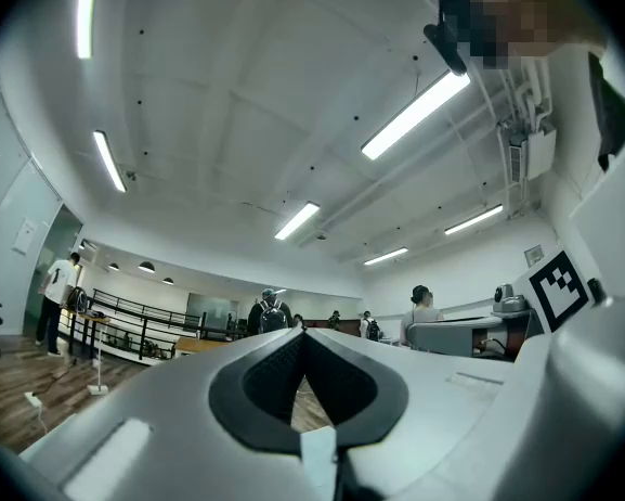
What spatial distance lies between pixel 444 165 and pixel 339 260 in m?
4.060

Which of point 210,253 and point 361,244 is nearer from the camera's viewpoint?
point 210,253

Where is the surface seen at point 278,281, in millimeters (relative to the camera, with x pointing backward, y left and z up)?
(-4200, 880, -817)

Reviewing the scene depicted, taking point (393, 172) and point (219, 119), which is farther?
point (393, 172)

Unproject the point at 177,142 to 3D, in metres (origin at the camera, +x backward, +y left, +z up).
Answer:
(-1.934, 2.254, 1.828)

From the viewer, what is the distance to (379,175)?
103.98 inches

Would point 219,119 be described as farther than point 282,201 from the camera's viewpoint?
No

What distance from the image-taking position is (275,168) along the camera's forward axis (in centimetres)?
265.6

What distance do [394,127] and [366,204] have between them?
78.01 inches

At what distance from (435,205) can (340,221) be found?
7.032 ft

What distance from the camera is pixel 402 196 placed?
2960 millimetres

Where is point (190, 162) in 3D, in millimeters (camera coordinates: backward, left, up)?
(-2340, 2238, 1640)

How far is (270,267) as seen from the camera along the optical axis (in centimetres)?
418.8

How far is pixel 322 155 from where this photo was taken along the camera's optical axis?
94.50 inches

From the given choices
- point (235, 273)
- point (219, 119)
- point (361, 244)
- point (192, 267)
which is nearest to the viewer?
point (219, 119)

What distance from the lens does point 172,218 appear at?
3.064 meters

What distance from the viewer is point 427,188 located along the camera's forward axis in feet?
8.764

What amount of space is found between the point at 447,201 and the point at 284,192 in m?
3.437

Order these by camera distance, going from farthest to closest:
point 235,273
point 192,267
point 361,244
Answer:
point 361,244 > point 235,273 > point 192,267

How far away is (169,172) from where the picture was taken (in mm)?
2455

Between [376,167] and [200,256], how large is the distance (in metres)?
4.003

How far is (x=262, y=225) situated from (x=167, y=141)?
2825 mm

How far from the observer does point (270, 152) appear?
2358mm
